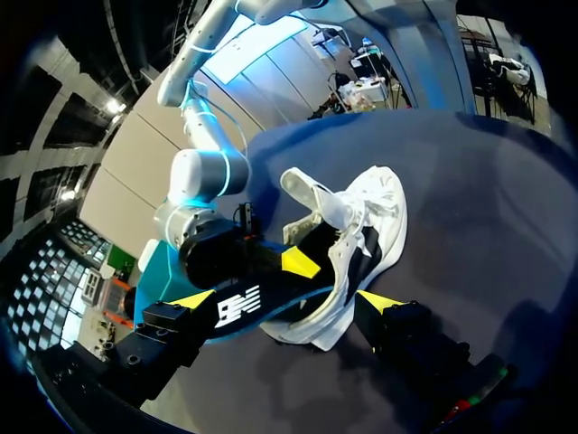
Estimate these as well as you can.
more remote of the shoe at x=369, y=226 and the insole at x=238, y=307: shoe
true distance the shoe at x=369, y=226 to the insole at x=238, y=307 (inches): 6.4
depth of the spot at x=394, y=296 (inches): 8.1
